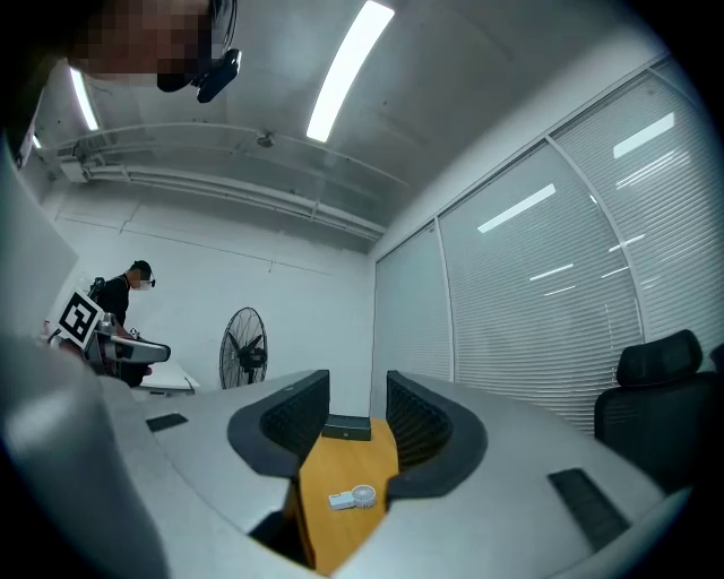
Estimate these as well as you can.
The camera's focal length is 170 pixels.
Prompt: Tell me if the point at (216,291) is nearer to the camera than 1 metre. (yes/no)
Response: no

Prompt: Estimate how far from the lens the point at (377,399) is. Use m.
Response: It's roughly 1.723 metres from the lens.

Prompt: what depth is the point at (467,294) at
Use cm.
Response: 109.8 centimetres from the camera.

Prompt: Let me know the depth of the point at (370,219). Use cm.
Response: Close to 290.3 centimetres.

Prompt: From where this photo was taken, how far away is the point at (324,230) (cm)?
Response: I'd say 265.6 centimetres.

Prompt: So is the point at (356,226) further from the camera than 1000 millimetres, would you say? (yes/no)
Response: yes

